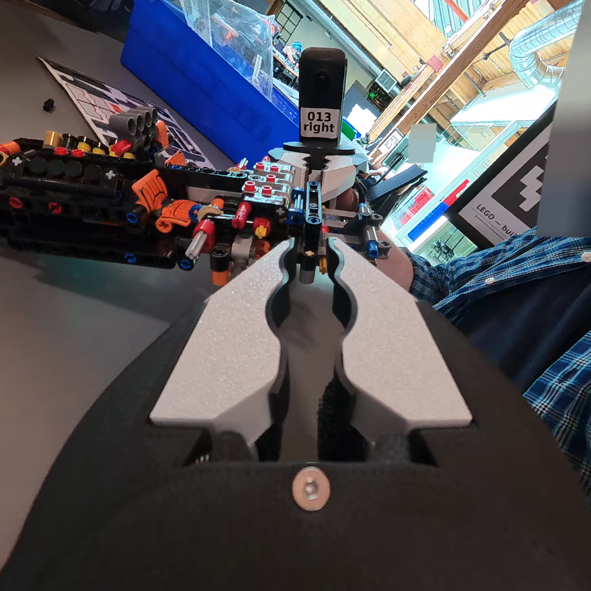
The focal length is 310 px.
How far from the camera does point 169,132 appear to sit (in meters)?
0.382

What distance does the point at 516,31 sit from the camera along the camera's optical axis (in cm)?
339.7

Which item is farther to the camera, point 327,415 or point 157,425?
point 327,415

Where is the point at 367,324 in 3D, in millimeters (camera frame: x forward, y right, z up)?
(86, 20, -8)

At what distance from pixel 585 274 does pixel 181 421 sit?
1.223ft

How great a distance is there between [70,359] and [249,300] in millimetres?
111

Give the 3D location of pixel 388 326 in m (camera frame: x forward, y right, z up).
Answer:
(0.084, 0.026, -0.008)

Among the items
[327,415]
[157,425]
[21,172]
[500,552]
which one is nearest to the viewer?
[500,552]

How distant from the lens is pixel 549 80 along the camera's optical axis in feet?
11.261

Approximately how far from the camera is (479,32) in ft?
9.653

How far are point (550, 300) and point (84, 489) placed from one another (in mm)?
364

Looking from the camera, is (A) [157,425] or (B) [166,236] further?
(B) [166,236]

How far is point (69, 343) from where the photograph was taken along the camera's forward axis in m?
0.159

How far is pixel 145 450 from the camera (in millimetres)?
62

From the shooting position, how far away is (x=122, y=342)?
176 mm

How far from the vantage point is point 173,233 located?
0.497 ft

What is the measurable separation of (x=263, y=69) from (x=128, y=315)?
367 mm
